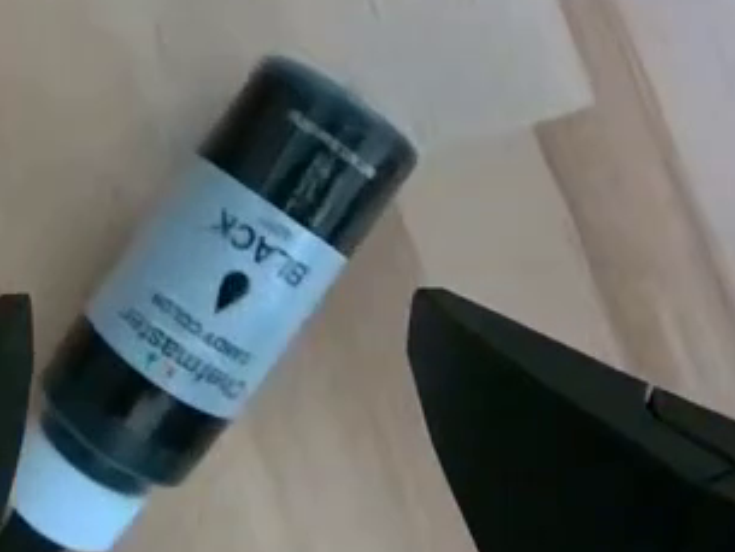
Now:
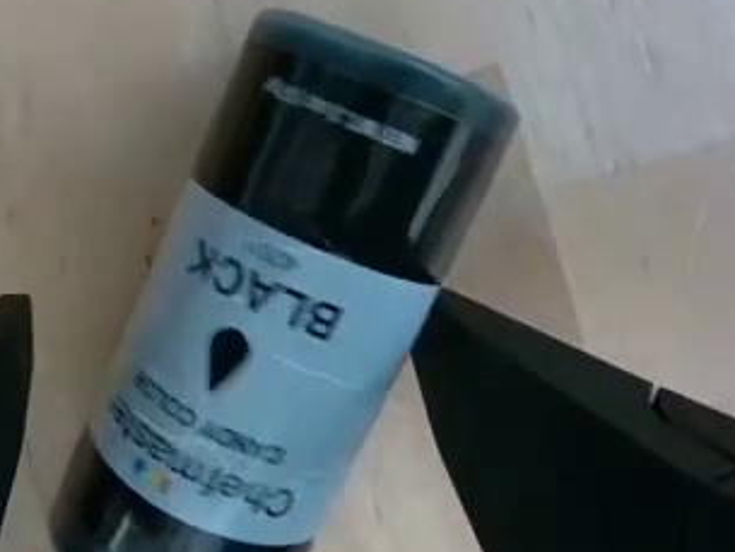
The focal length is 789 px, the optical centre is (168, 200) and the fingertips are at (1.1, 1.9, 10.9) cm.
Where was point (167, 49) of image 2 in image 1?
[122, 72]
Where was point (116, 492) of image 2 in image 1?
[104, 360]
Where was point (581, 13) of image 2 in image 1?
[409, 47]
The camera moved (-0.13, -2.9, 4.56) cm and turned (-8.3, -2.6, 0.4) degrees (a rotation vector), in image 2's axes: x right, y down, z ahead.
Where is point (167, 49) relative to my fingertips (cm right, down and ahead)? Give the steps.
Same point in image 1: (122, 72)
Lens distortion: small
Corrected for the turn = (122, 72) rotated by (8.3, 2.6, -0.4) degrees = (156, -48)
Shift in y = -48 - 49 = -97 px
Pixels from centre = -48 - 200 = -248 px
Depth = (focal length · move down - pixels from centre · move ahead) / shift = (789 · (-2.9) - (-248) · 4.56) / (-97) = (-2288.1 - (-1130.88)) / (-97) = -1157.22 / (-97) = 11.9 cm
Right of the camera = (x - centre x) · depth / focal length = (167 - 168) · 11.9 / 789 = 0.0 cm
Down from the camera = (y - centre y) · depth / focal length = (49 - 200) · 11.9 / 789 = -2.3 cm
From the fingertips = (right, down, depth) - fingertips = (0.0, -2.3, 11.9) - (1.1, 1.9, 10.9) = (-1.1, -4.2, 1.0) cm
Would the fingertips close on that exact spot? no
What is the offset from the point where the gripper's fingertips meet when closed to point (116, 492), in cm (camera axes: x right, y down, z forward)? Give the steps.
Same point in image 1: (104, 360)
Lens distortion: small
Corrected for the turn = (104, 360) rotated by (8.3, 2.6, -0.4) degrees = (142, 244)
Shift in y = 244 - 492 = -248 px
Pixels from centre = 244 - 200 = 44 px
Depth = (focal length · move down - pixels from centre · move ahead) / shift = (789 · (-2.9) - 44 · 4.56) / (-248) = (-2288.1 - 200.64) / (-248) = -2488.74 / (-248) = 10.0 cm
Right of the camera = (x - centre x) · depth / focal length = (116 - 168) · 10.0 / 789 = -0.7 cm
Down from the camera = (y - centre y) · depth / focal length = (492 - 200) · 10.0 / 789 = 3.7 cm
From the fingertips = (right, down, depth) - fingertips = (-0.7, 3.7, 10.0) - (1.1, 1.9, 10.9) = (-1.8, 1.8, -0.9) cm
Would the fingertips close on that exact spot? maybe
